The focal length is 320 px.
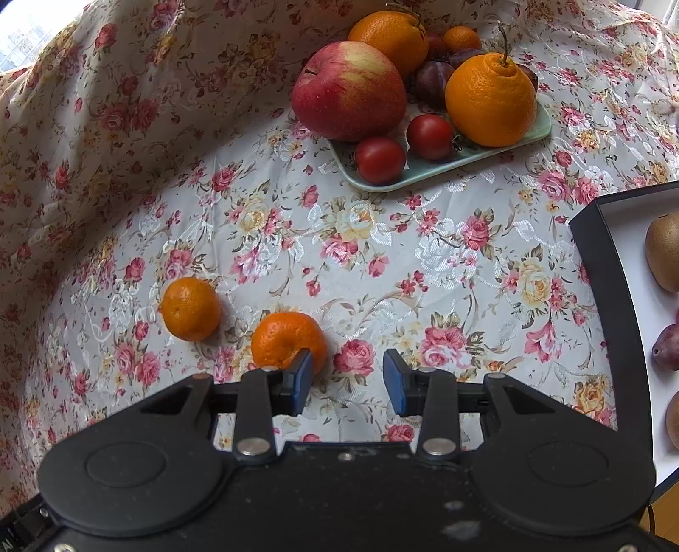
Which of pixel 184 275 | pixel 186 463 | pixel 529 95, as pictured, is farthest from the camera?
pixel 184 275

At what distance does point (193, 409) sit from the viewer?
67 millimetres

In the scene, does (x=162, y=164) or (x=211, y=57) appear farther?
(x=162, y=164)

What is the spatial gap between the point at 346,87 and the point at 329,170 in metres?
0.07

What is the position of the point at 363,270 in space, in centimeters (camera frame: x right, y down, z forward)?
(1.0, -0.5, 20.2)

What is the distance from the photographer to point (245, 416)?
0.217ft

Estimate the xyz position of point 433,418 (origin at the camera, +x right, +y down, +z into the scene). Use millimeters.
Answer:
(20, 33, 67)

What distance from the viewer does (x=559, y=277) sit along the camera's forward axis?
18.0 centimetres

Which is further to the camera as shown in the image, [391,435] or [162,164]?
[162,164]

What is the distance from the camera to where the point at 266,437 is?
0.06m

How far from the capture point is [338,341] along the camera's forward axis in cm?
19.3

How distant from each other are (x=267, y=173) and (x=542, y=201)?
21.0 cm

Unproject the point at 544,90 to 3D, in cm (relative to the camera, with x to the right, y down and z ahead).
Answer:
(19.0, -18.3, 22.3)

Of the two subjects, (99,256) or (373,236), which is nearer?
(373,236)

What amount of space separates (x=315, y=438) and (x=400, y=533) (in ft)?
0.52

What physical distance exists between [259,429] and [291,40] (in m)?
0.28

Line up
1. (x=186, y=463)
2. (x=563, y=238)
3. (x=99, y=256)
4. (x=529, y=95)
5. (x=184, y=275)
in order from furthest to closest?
(x=99, y=256), (x=184, y=275), (x=563, y=238), (x=529, y=95), (x=186, y=463)

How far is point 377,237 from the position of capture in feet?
0.68

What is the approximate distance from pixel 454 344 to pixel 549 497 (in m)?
0.15

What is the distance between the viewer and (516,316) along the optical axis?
17.9cm

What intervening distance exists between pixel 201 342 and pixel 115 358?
0.333ft

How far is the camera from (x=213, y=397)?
82 mm

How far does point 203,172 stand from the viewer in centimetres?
24.7
